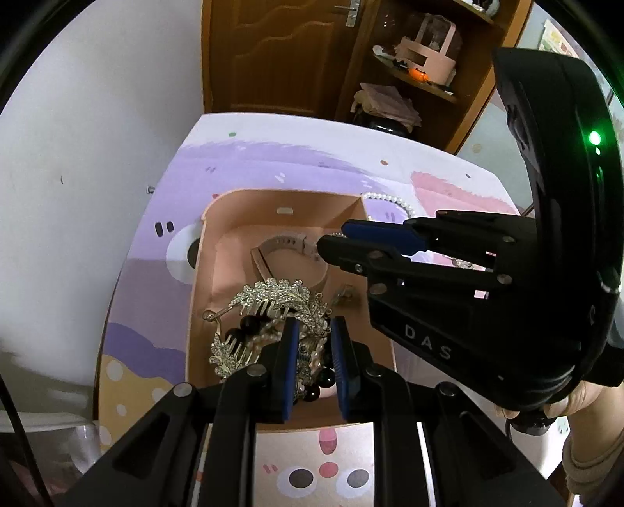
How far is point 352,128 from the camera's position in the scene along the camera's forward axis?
14.56 inches

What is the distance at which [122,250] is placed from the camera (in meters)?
0.757

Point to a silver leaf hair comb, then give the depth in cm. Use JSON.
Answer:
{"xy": [273, 296], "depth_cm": 13.0}

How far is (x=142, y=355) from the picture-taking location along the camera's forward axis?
14.9cm

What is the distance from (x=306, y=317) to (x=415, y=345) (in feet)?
0.221

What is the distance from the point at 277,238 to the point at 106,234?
2.722 feet

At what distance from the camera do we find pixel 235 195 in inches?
7.34

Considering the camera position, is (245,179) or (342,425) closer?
(342,425)

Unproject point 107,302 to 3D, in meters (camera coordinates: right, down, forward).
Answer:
(-0.782, 0.146, 0.673)

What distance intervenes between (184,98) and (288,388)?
56.10 inches

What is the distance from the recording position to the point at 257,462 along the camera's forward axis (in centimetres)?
12.8

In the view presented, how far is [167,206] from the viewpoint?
0.224 m

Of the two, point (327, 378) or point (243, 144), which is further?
point (243, 144)

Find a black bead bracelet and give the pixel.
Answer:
(250, 324)

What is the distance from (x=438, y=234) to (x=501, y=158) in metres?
1.133

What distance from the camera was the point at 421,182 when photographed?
12.73 inches

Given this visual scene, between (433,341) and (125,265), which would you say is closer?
(433,341)

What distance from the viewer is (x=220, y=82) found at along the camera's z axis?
1.077 metres

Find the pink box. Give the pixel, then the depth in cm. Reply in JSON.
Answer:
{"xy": [281, 195], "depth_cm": 19.7}

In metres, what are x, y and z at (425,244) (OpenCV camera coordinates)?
(0.066, -0.012, 0.128)
